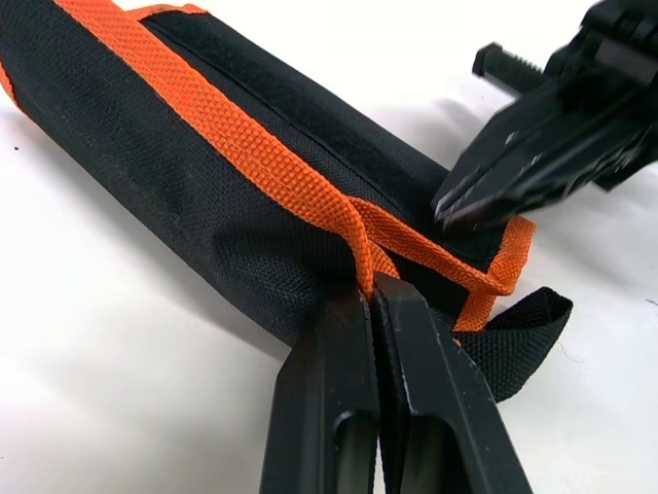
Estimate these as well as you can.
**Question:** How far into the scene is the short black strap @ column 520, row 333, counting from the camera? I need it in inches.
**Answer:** Roughly 4.2 in.

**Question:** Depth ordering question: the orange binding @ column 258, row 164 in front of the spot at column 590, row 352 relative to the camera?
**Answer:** Yes.

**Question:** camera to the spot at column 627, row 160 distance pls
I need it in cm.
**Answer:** Roughly 14.0 cm.

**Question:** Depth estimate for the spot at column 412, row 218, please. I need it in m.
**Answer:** Roughly 0.126 m.

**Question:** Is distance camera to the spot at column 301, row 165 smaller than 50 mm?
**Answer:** No.

